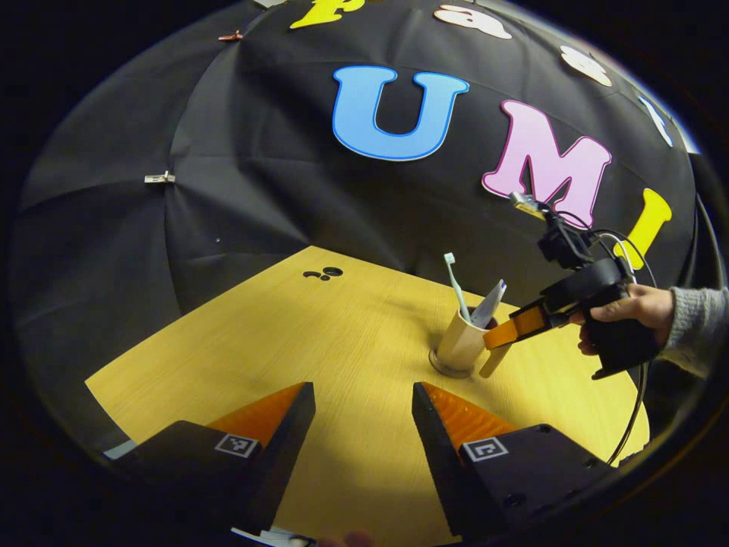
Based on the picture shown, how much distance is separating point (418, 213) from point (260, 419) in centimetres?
59.7

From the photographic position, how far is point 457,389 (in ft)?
1.058

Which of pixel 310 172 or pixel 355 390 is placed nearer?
pixel 355 390

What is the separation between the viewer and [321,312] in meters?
0.461

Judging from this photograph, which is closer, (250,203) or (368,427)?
(368,427)

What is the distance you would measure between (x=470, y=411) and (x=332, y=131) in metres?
0.665

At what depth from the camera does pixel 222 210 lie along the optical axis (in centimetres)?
59.8

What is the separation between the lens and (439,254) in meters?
0.645

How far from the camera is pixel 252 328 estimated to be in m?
0.369

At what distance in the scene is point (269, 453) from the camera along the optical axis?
0.224ft

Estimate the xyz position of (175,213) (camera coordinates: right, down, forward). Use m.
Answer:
(-0.532, -0.196, 0.510)

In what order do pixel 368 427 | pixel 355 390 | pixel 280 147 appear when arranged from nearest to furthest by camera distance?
pixel 368 427
pixel 355 390
pixel 280 147

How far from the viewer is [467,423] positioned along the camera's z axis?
0.091 metres

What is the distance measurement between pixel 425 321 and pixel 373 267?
27.9 centimetres

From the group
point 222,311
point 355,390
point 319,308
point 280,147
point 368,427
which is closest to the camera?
point 368,427

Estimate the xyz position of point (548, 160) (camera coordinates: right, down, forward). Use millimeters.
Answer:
(450, -320, 406)

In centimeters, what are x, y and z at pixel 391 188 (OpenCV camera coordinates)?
(6.7, -24.3, 57.8)

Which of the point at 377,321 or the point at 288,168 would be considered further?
the point at 288,168

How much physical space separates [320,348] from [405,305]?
0.259 m

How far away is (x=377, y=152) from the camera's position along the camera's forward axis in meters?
0.524

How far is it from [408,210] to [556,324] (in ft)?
1.551

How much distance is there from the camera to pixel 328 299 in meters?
0.510

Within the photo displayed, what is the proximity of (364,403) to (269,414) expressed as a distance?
21.3 cm
